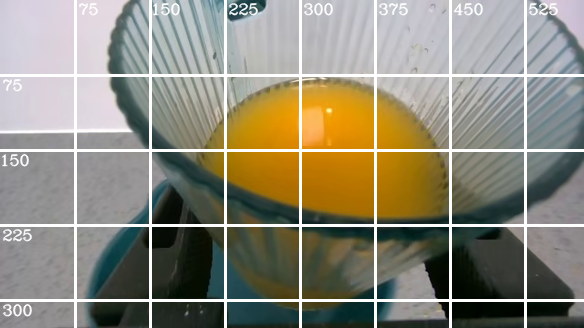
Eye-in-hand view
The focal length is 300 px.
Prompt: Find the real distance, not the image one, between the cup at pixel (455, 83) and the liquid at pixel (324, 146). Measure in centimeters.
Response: about 5.1 cm

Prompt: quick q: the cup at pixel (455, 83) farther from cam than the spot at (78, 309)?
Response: no

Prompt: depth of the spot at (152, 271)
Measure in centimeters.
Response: about 7.0 cm

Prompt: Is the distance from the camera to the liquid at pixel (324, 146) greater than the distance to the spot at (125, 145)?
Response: no

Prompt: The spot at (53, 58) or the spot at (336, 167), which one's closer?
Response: the spot at (336, 167)

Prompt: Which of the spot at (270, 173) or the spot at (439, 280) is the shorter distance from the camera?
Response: the spot at (439, 280)

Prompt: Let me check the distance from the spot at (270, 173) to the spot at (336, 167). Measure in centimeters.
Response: about 2.5 cm

